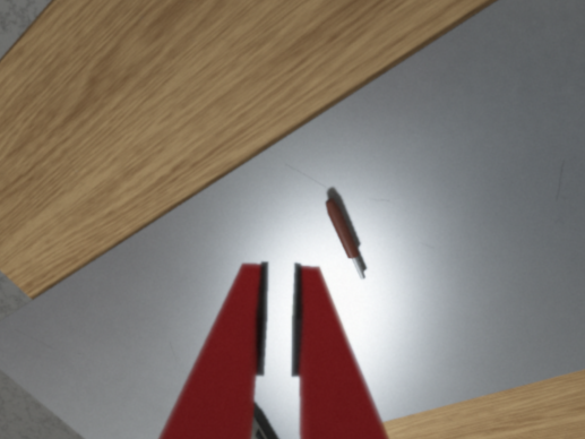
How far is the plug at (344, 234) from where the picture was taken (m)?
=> 0.247 m
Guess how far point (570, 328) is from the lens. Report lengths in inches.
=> 10.2 in
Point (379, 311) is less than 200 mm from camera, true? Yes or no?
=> No
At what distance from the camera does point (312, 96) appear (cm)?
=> 22.3 cm
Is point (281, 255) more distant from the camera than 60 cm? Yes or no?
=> No
